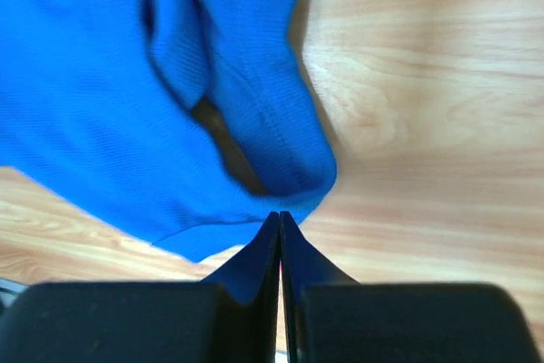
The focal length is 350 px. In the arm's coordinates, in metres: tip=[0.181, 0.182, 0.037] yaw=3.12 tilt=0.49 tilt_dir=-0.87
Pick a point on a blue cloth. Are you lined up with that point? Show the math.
Blue cloth: at (99, 81)
Going straight down, the gripper lands at: (291, 204)
Offset right in the picture: about -0.090 m
Offset up in the picture: about 0.050 m
Picture right, in the arm's axes = (cos(yaw), sin(yaw)) = (cos(3.12), sin(3.12)) = (-1.000, 0.022)
Picture up, in the arm's axes = (-sin(yaw), cos(yaw)) = (-0.022, -1.000)
Move = offset right * picture right + offset up * picture up = -0.090 * (-1.000, 0.022) + 0.050 * (-0.022, -1.000) = (0.089, -0.052) m
Goal = tip + move = (0.181, 0.182) + (0.089, -0.052) = (0.270, 0.130) m
Length of the move = sqrt(0.089^2 + (-0.052)^2) = 0.103 m
Lined up (within 0.02 m)? 0.103 >= 0.02, so no
